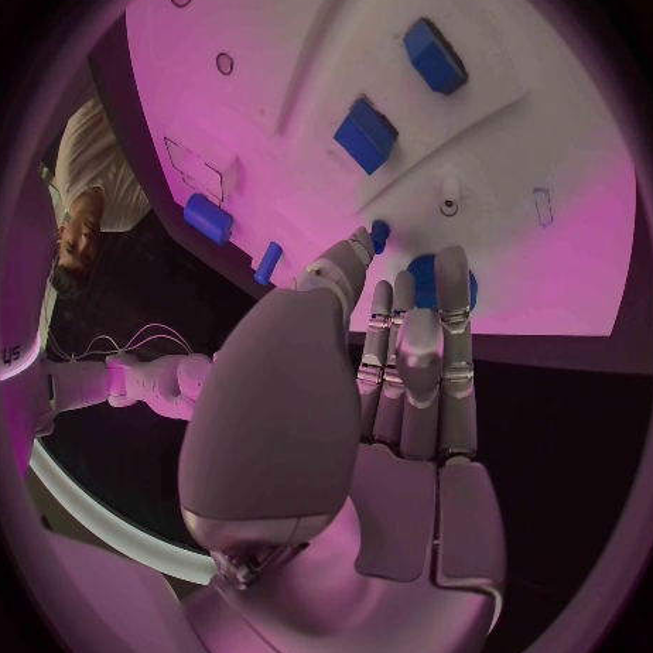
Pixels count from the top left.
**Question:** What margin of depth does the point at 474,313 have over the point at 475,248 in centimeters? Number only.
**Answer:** 5

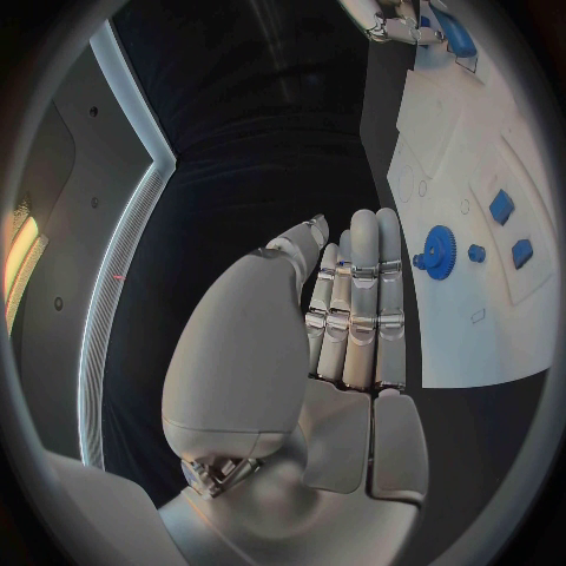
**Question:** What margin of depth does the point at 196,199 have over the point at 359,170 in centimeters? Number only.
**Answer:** 25

